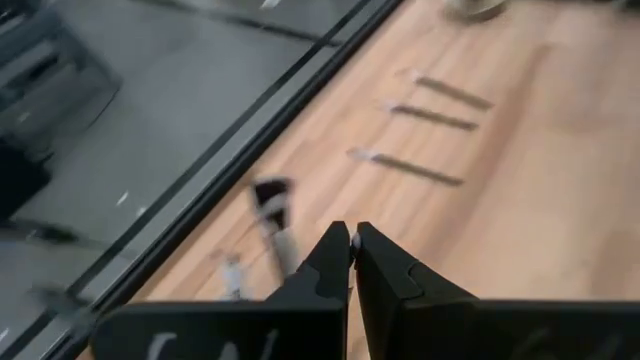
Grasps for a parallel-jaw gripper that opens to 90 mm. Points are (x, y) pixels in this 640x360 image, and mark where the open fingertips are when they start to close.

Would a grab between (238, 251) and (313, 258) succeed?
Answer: No

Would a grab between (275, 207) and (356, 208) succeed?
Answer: No

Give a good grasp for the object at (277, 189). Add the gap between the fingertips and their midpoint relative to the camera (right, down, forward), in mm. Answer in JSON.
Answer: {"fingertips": [[251, 228], [304, 221]], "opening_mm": 47, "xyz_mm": [-38, 36, 274]}

